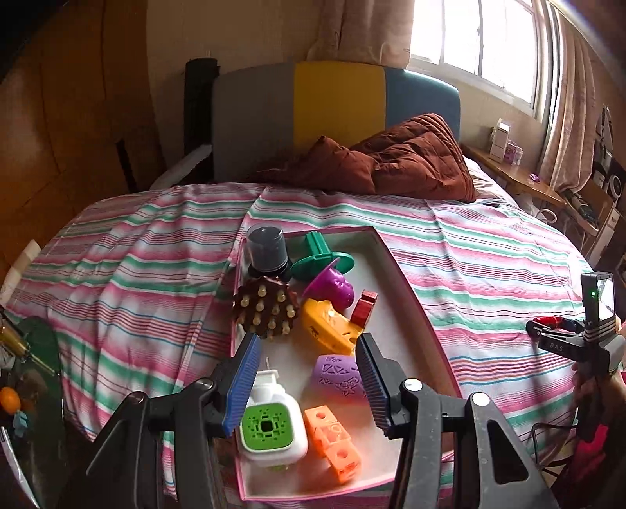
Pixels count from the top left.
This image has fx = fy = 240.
what depth is the spot at pixel (225, 354) at
Reply in plain English.
=> Roughly 22.4 cm from the viewpoint.
Which of these is closer to the viewer: the spot at pixel (223, 87) or the spot at pixel (297, 265)? Reply in plain English.
=> The nearer one is the spot at pixel (297, 265).
Is the spot at pixel (316, 96) less than 180 cm from the camera? Reply YES or NO.
=> YES
Can you tell how far the spot at pixel (191, 289) is from the camera? Reply in plain English.
=> It's 28.9 cm away.
Need the farther of the spot at pixel (436, 401) and the spot at pixel (238, 157) from the camera. Reply in plain English.
=> The spot at pixel (238, 157).
